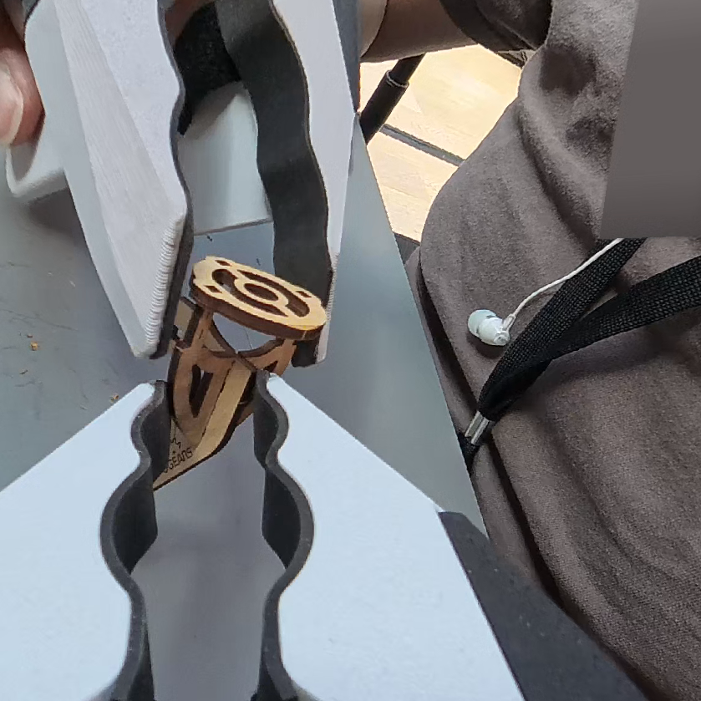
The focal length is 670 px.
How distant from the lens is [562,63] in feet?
1.154

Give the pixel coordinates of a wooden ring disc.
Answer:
[256,297]

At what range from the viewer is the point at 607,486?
268 mm

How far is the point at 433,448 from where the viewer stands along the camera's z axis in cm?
30.9

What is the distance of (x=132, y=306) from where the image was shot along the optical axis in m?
0.122

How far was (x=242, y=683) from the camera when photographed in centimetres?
18.5

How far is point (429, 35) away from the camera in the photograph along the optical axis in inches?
18.16
